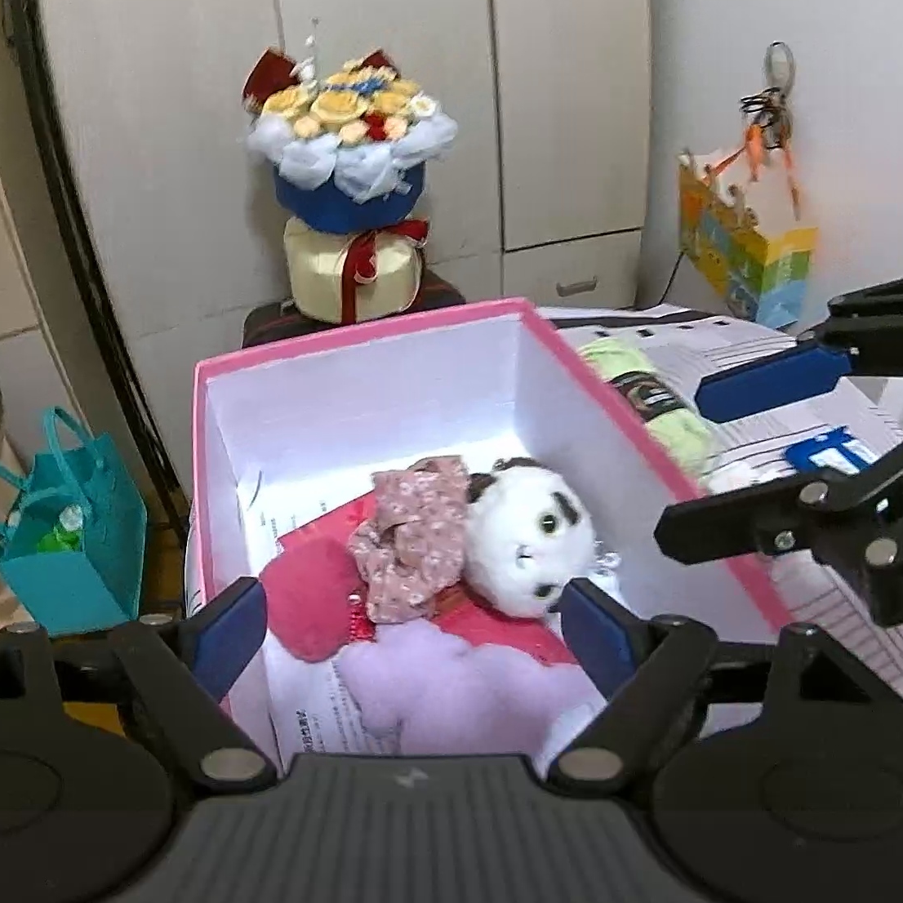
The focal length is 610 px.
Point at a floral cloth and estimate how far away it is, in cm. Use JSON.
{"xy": [410, 547], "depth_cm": 28.4}
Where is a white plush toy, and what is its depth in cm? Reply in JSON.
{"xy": [528, 539], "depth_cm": 28.0}
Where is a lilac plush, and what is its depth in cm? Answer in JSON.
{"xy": [451, 694], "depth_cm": 24.6}
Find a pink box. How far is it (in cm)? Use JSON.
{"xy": [663, 465], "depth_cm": 25.9}
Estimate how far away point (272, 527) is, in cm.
38.2
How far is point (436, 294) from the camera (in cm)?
94.0
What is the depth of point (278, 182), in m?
0.73
